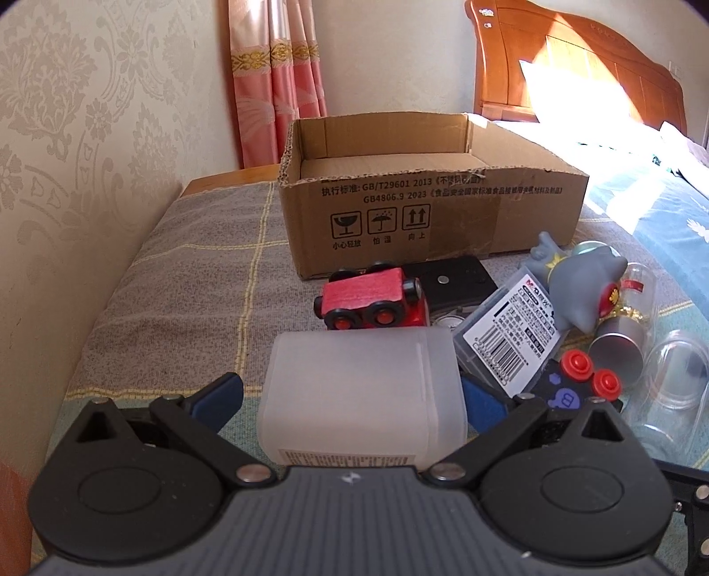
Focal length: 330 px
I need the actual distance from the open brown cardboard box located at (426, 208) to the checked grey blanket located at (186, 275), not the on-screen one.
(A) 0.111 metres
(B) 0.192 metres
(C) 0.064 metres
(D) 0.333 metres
(B) 0.192 metres

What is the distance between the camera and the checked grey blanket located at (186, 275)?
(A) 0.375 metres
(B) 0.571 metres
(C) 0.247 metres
(C) 0.247 metres

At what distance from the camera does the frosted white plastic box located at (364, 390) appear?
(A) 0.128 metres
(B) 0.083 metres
(A) 0.128 metres

